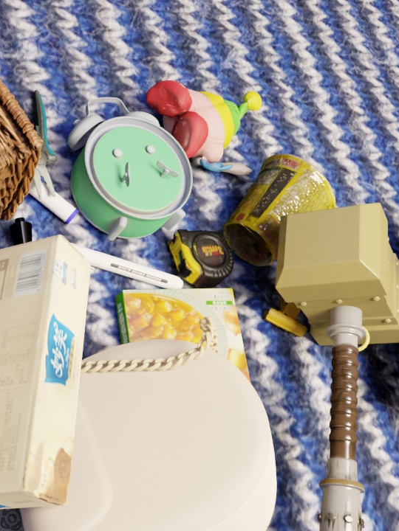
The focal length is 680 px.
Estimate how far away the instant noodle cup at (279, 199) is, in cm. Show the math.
Endpoints: (229, 245), (316, 168)
True span ≈ 13.4 cm
Apparent span = √((316 − 229)² + (245 − 168)²) = 116 px
Depth = focal length × true span ÷ apparent span = 680 × 13.4 ÷ 116 = 78.6 cm
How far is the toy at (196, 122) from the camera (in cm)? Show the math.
Endpoints: (148, 90), (259, 108)
True span ≈ 13.3 cm
Apparent span = √((259 − 148)² + (108 − 90)²) = 112 px
Depth = focal length × true span ÷ apparent span = 680 × 13.3 ÷ 112 = 80.8 cm
